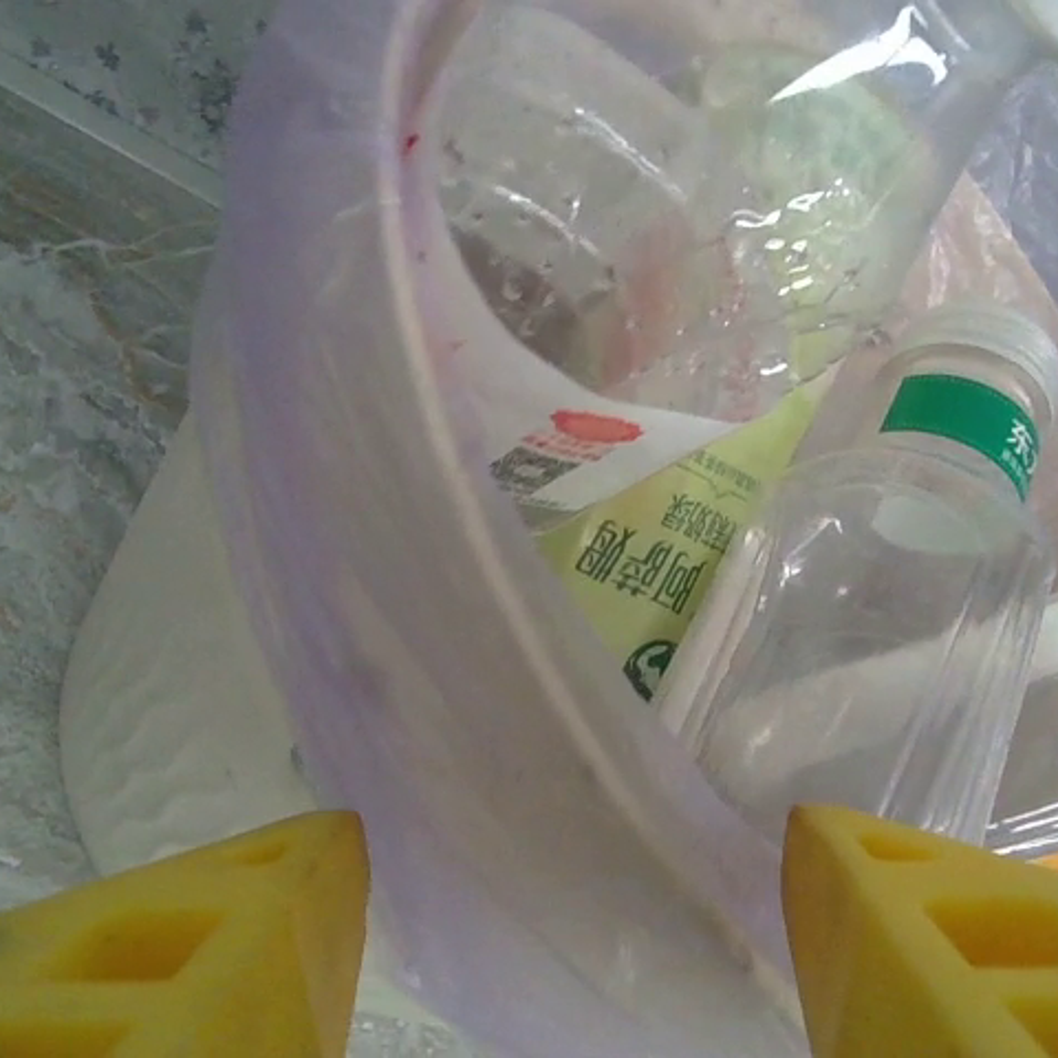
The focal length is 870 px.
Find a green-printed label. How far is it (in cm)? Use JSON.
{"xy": [968, 413], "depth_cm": 18.3}
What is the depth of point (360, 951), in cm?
9.0
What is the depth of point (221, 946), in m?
0.063
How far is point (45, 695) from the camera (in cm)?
32.3
